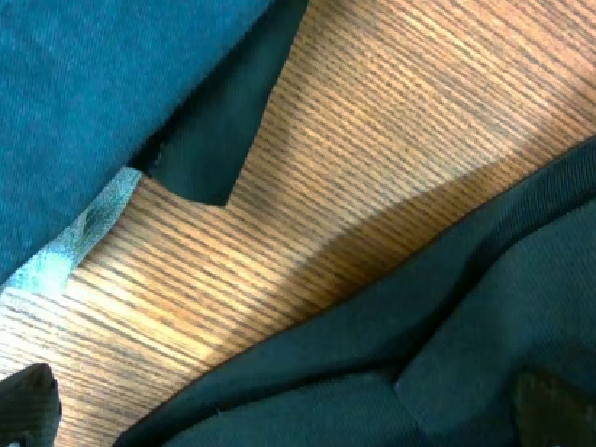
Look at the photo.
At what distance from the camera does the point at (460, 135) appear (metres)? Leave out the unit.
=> 0.128
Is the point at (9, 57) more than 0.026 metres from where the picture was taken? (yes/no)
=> yes
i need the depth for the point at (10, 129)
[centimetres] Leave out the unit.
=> 6.6
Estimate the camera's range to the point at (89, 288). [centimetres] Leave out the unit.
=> 12.0
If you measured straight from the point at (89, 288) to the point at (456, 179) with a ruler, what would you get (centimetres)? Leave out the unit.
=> 10.2
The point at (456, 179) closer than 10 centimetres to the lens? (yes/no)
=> no
